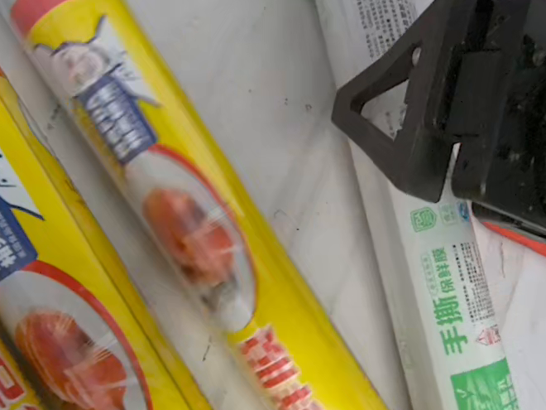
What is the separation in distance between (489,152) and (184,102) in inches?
4.67

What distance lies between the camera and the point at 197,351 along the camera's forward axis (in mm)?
230

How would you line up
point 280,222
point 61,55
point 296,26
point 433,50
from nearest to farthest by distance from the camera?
1. point 433,50
2. point 61,55
3. point 280,222
4. point 296,26

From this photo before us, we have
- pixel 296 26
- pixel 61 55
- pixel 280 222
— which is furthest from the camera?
pixel 296 26

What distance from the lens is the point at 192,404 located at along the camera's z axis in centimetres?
18.7

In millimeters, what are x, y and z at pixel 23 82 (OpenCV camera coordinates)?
(-93, -42, 236)

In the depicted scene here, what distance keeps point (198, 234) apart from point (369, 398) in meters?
0.09

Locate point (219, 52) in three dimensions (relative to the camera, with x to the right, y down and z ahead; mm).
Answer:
(-23, -65, 277)

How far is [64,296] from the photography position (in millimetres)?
180

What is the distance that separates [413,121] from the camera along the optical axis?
0.20 metres

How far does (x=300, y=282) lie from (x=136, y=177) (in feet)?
0.24

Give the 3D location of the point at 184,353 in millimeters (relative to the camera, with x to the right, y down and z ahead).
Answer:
(-34, 57, 228)

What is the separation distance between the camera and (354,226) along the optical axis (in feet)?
0.92

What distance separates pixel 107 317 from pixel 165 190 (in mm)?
52

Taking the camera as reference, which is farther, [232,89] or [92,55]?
[232,89]

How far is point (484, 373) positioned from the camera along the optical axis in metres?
0.24

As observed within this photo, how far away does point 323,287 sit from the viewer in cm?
26.2

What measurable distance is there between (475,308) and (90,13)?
19.3 centimetres

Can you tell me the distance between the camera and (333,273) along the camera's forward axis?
267 millimetres

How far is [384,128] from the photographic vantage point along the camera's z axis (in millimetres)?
251

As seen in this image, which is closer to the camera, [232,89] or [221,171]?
[221,171]

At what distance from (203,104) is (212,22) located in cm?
4.1
